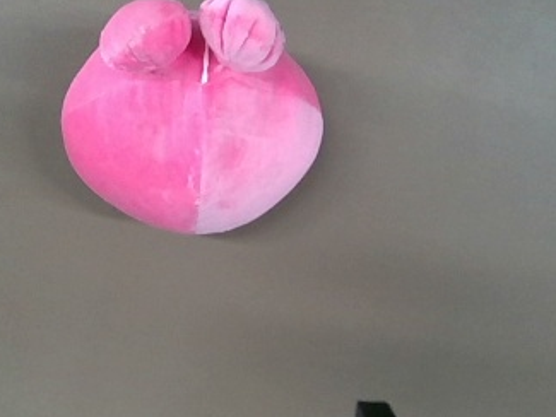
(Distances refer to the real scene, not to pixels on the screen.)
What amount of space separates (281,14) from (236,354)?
299 millimetres

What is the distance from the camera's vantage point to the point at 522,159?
1.941 ft

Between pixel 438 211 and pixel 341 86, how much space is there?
0.139 m

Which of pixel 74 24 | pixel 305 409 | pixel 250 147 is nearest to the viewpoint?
pixel 250 147

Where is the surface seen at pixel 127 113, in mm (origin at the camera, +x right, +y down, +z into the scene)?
(-98, -62, 424)

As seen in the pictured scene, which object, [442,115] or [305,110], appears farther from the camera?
[442,115]

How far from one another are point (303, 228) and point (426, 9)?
210 mm

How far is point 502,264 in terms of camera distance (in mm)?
609

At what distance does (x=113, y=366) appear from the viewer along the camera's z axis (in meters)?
0.587

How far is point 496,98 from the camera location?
0.578 meters

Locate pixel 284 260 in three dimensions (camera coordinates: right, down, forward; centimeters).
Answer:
(0.5, 4.5, 58.6)

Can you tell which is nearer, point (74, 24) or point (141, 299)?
point (74, 24)

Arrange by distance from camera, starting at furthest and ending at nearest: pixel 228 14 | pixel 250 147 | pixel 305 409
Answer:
pixel 305 409, pixel 250 147, pixel 228 14

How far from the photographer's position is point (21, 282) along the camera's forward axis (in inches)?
22.13

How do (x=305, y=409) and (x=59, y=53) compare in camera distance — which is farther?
(x=305, y=409)

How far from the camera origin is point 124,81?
0.415 m

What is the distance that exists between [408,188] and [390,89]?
3.42 inches

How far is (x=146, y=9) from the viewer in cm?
36.5

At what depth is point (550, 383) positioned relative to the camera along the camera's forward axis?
0.638 meters

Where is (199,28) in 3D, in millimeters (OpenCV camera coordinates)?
(-49, -113, 406)

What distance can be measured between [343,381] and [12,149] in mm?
357

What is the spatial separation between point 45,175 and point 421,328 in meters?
0.358

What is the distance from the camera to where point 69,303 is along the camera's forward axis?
1.872ft
